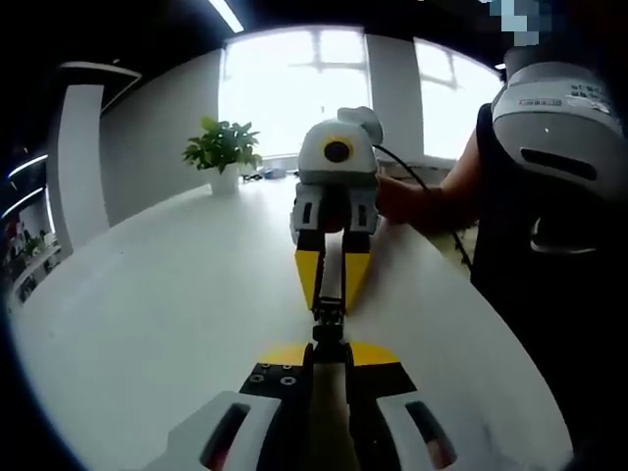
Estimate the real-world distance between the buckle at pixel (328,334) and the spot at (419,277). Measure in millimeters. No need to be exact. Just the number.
128
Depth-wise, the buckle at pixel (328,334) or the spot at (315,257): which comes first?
buckle at pixel (328,334)
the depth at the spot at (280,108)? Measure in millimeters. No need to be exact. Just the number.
1922
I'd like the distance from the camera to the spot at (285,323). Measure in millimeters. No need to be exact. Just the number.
157
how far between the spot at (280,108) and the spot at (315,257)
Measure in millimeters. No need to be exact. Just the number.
2391
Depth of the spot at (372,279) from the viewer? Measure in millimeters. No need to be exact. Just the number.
208
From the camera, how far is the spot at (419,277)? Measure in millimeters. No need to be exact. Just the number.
204
